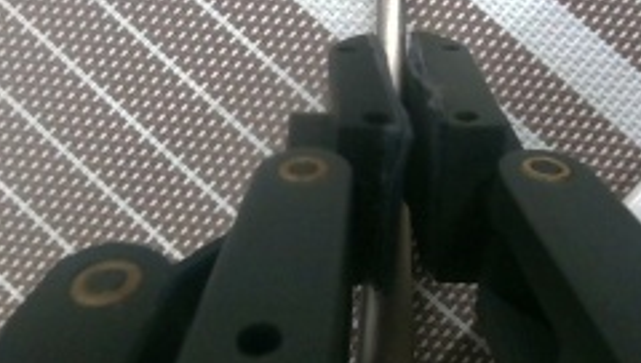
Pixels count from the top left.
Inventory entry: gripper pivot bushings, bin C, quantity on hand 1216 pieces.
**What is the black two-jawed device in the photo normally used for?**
It is used to grip and hold objects.

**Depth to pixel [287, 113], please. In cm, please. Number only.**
11.4

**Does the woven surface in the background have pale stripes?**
Yes, it does.

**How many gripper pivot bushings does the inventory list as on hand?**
The inventory lists 1216 pieces on hand.

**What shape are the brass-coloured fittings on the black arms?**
Round rings

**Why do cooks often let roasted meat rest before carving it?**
Resting helps the meat keep more of its juices when it is cut.

